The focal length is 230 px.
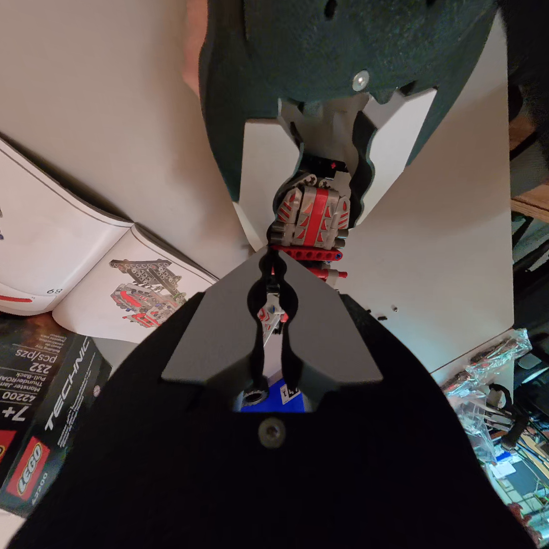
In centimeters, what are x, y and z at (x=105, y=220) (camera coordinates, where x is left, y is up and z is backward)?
(12.5, 4.0, -17.1)

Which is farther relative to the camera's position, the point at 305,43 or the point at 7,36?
the point at 7,36

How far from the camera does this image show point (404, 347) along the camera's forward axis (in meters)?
0.074

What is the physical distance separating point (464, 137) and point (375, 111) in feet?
0.610

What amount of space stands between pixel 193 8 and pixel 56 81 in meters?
0.101

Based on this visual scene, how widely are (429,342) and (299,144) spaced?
53.1cm

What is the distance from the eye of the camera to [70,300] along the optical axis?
21.1cm

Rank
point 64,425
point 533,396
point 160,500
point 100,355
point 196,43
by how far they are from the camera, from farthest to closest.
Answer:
point 533,396 → point 100,355 → point 64,425 → point 196,43 → point 160,500

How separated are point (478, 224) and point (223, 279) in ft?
1.149

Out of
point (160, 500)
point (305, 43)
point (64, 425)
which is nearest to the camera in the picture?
point (160, 500)

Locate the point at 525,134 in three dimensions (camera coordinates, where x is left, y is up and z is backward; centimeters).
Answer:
(-33.9, 18.9, -31.0)

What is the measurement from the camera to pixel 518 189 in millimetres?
322

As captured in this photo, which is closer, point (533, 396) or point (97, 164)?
point (97, 164)

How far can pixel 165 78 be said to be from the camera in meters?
0.144

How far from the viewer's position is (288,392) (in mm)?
388

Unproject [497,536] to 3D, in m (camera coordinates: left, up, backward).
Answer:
(-0.039, -0.045, -0.040)

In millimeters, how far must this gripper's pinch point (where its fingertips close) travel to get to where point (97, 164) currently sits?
139

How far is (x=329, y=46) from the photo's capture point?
0.067 metres

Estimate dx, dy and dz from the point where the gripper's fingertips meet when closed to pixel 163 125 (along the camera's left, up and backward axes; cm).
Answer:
(7.6, 8.7, -0.5)

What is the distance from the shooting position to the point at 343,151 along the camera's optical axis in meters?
0.198

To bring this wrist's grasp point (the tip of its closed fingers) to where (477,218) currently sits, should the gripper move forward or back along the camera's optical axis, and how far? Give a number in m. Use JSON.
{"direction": "forward", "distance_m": 0.135}

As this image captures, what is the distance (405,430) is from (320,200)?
0.123 meters

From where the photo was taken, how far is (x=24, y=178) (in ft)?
0.484

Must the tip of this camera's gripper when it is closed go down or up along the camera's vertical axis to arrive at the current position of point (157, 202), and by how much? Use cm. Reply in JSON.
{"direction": "up", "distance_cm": 4.3}

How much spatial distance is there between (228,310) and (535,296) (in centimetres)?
155.2

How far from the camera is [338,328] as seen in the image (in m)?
0.080

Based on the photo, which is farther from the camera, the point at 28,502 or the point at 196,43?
the point at 28,502
